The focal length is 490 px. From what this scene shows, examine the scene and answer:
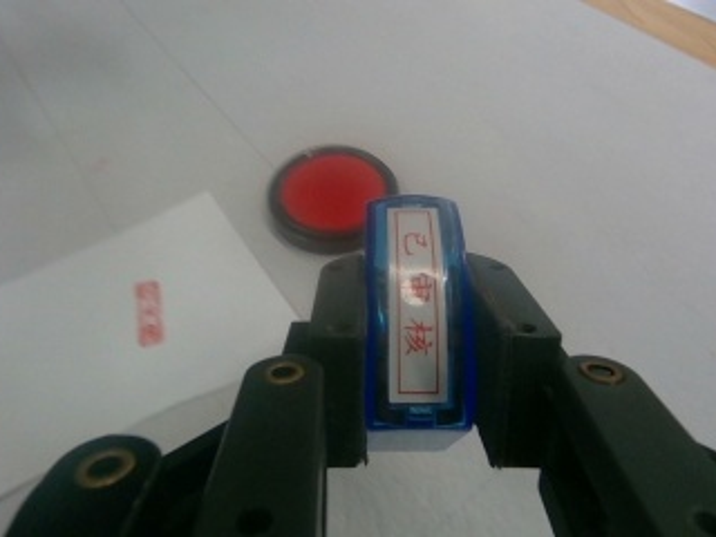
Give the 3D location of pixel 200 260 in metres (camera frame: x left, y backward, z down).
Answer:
(0.081, -0.250, -0.004)

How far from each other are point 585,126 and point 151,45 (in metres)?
0.312

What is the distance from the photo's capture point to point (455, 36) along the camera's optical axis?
14.34 inches

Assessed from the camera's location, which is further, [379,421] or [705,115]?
[705,115]

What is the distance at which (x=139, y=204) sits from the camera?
27.3 centimetres

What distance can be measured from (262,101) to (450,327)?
27.4 cm

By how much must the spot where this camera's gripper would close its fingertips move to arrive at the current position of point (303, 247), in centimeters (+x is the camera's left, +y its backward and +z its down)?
(3.9, -13.9, -1.7)

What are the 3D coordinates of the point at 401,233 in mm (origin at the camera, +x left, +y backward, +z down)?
(-9, -98, -7)

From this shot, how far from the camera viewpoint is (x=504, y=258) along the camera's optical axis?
0.248m

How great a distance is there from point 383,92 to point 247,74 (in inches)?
3.80

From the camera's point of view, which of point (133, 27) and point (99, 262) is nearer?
point (99, 262)

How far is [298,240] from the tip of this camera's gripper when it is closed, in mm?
143

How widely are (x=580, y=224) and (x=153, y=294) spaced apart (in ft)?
0.736

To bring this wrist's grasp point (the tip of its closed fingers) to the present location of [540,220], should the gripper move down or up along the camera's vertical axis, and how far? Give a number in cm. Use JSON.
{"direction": "up", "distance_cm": 3.2}

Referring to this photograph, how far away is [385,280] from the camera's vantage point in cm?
9.3

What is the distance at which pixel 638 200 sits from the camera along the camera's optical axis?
0.882 ft

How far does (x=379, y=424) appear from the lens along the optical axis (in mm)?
88

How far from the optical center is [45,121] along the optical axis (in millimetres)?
314

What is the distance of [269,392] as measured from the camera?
67 millimetres

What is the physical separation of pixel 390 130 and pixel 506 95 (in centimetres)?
8.7

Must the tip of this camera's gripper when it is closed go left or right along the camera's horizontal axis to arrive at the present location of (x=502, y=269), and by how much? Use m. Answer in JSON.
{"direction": "right", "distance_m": 0.018}

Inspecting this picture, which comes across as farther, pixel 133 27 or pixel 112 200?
pixel 133 27

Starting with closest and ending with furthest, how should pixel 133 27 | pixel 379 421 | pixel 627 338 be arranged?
pixel 379 421
pixel 627 338
pixel 133 27

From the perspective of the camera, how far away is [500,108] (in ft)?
1.037

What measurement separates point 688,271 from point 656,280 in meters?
0.019

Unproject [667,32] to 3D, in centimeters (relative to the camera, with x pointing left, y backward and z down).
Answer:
(-27.1, -41.5, -20.6)

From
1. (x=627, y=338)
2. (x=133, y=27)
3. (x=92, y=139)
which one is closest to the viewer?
(x=627, y=338)
